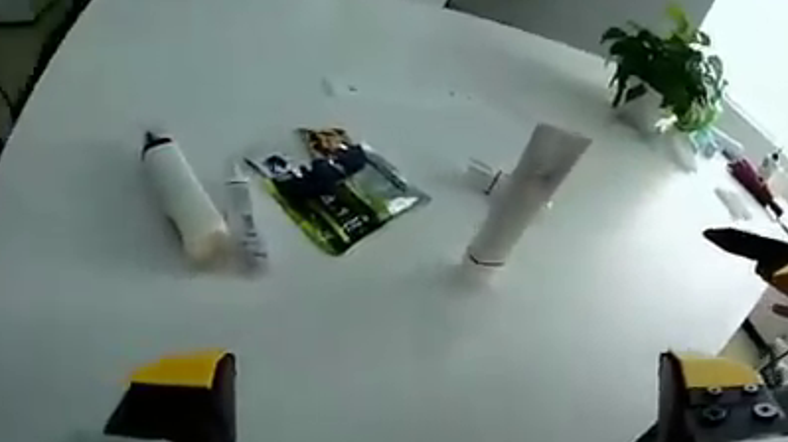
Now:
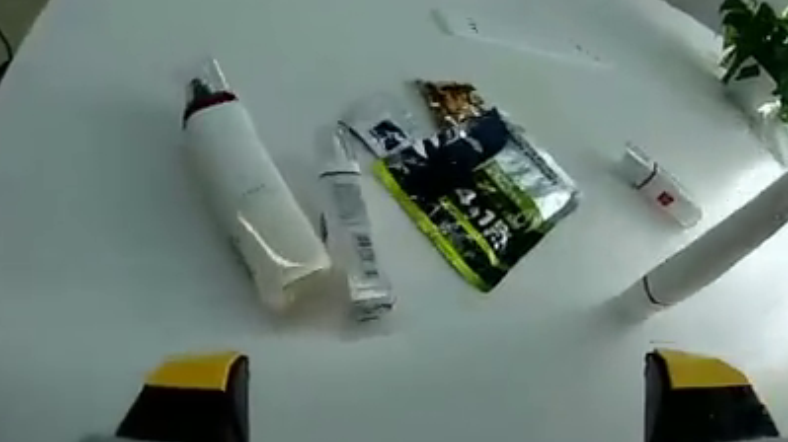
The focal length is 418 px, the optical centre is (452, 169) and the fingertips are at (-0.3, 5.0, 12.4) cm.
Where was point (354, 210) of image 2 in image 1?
[243, 203]
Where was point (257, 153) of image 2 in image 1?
[186, 173]
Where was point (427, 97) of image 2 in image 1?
[307, 139]
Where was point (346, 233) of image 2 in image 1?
[238, 216]
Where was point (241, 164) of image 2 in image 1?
[176, 175]
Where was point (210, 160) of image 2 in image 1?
[158, 174]
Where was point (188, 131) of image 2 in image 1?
[145, 160]
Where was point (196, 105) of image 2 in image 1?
[149, 145]
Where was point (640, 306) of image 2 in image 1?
[469, 268]
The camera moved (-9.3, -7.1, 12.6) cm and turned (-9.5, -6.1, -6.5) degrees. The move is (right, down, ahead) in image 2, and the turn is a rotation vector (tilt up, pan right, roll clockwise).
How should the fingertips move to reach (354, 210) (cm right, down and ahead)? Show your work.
In image 1: (243, 203)
Lens distortion: noticeable, but triangulation still works here
Corrected for the turn = (243, 203) rotated by (9.5, 6.1, 6.5) degrees = (297, 113)
Disparity in y = 113 - 210 = -97 px
Pixels from centre = 113 - 169 = -56 px
Depth = (focal length × move down - pixels from centre × move ahead) / disparity = (418 × (-7.1) - (-56) × 12.6) / (-97) = (-2967.8 - (-705.6)) / (-97) = -2262.2 / (-97) = 23.3 cm
Right of the camera = (x - centre x) × depth / focal length = (354 - 452) × 23.3 / 418 = -5.5 cm
Down from the camera = (y - centre y) × depth / focal length = (210 - 169) × 23.3 / 418 = 2.3 cm
Offset = (right, down, depth) - fingertips = (-5.5, 2.3, 23.3) - (-0.3, 5.0, 12.4) = (-5.2, -2.7, 10.9) cm
Between the fingers? no
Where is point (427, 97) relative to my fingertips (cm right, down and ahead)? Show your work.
In image 1: (307, 139)
Lens distortion: too large to triangulate
Depth by eye ≈ 35.9 cm
Right of the camera = (x - centre x) × depth / focal length = (427 - 452) × 35.9 / 418 = -2.1 cm
Down from the camera = (y - centre y) × depth / focal length = (97 - 169) × 35.9 / 418 = -6.2 cm
Offset = (right, down, depth) - fingertips = (-2.1, -6.2, 35.9) - (-0.3, 5.0, 12.4) = (-1.8, -11.2, 23.5) cm
Between the fingers? no
